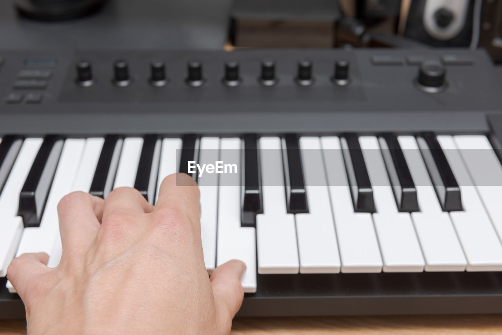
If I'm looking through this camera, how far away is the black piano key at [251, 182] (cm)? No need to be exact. about 47cm
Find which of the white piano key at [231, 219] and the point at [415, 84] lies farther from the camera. the point at [415, 84]
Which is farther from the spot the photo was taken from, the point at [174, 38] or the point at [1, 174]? the point at [174, 38]
